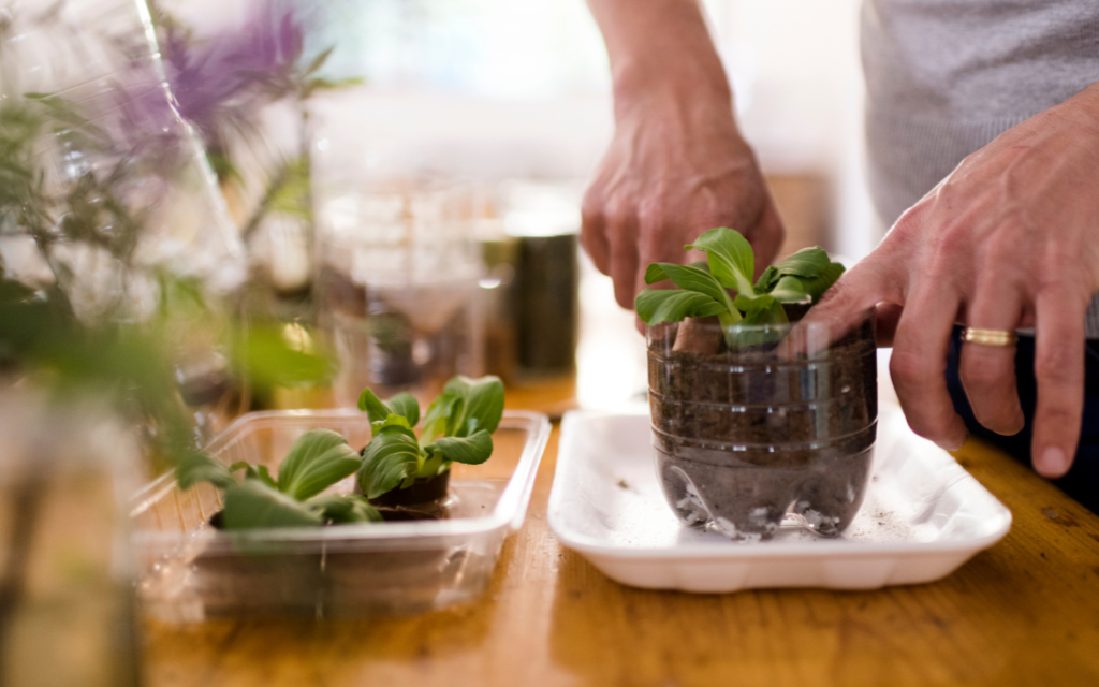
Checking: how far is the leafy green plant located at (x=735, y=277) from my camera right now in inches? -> 18.5 inches
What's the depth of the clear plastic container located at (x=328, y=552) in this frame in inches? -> 17.0 inches
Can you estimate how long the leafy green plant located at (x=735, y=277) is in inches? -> 3.3 inches
